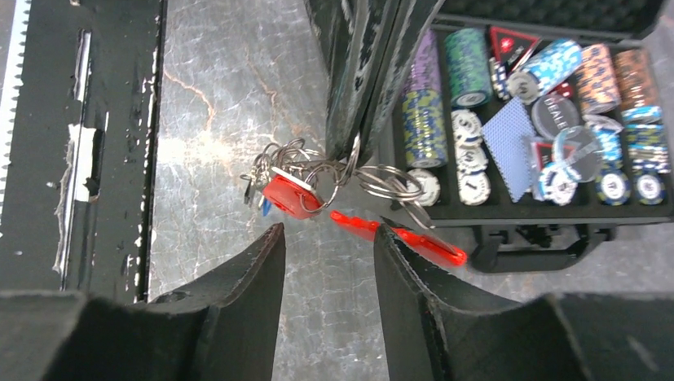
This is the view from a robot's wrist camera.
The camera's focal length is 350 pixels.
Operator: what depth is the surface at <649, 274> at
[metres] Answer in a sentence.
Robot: From where the picture was taken, the surface at <649, 274> is about 0.426 m away.
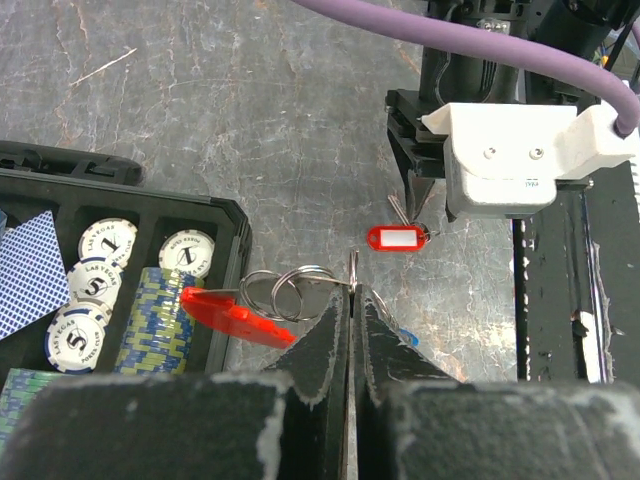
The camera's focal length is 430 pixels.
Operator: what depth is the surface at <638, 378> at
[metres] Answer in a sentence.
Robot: From where the picture was taken, the surface at <638, 378> is about 0.315 m away.
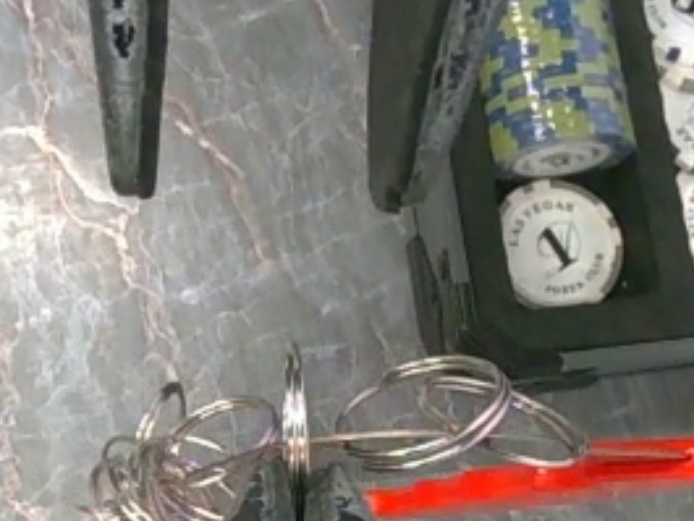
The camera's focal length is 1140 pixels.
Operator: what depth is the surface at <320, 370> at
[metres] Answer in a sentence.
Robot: From where the picture was taken, the surface at <320, 370> is about 0.346 m away.
